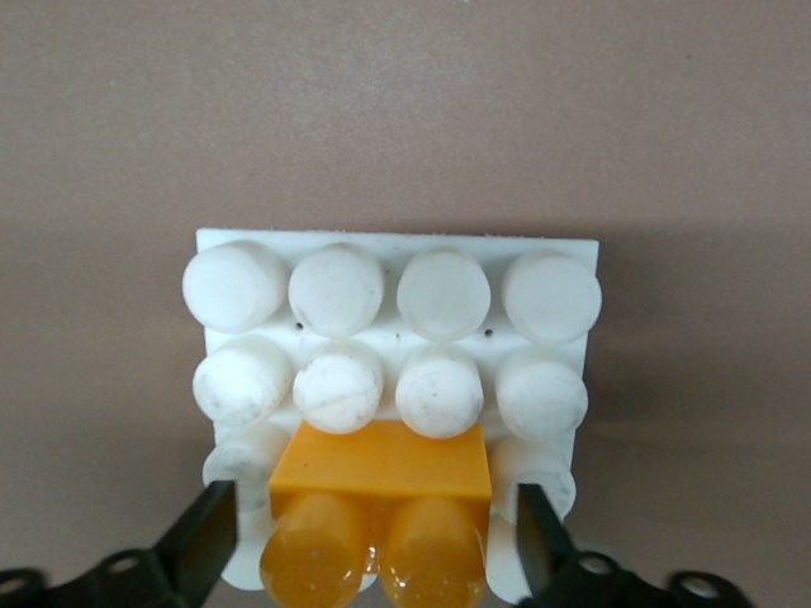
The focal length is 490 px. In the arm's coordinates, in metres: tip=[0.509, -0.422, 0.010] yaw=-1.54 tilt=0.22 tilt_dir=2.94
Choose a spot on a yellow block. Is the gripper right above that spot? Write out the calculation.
Yellow block: at (378, 507)
Spot straight below the gripper: (378, 495)
Gap right in the image ≈ 0.003 m
Gap up in the image ≈ 0.015 m (measured in the arm's xy plane; from this camera angle, the point appears below the landing spot)
Image right, in the arm's axes = (cos(yaw), sin(yaw)) = (cos(-1.54), sin(-1.54)) = (0.031, -1.000)
Image up, in the arm's axes = (-sin(yaw), cos(yaw)) = (1.000, 0.031)
Move = gap right · image right + gap up · image up = 0.003 · (0.031, -1.000) + 0.015 · (1.000, 0.031) = (0.015, -0.003) m
Goal = tip + move = (0.509, -0.422) + (0.015, -0.003) = (0.524, -0.425) m
Distance to move = √(0.015² + (-0.003)²) = 0.015 m
Lined up (within 0.02 m)? 0.015 < 0.02, so yes
